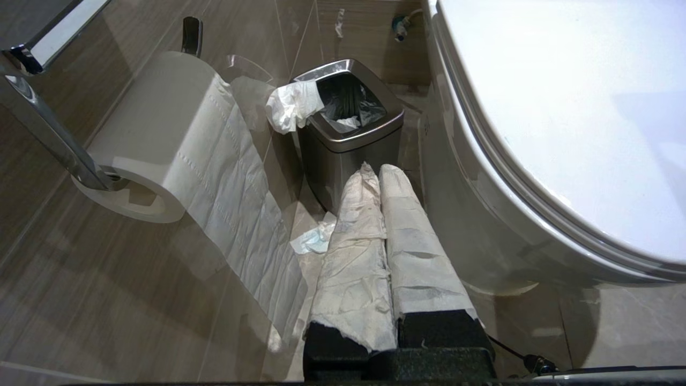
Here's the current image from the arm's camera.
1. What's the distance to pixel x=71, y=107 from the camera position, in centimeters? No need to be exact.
It's 23 cm away.
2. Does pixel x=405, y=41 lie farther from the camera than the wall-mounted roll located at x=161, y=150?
yep
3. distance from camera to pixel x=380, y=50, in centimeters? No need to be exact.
Looks like 106 cm.
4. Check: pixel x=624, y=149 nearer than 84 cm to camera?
yep
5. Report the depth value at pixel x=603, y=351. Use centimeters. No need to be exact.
That's 66 cm.
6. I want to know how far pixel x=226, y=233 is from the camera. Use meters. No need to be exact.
The depth is 0.27 m.
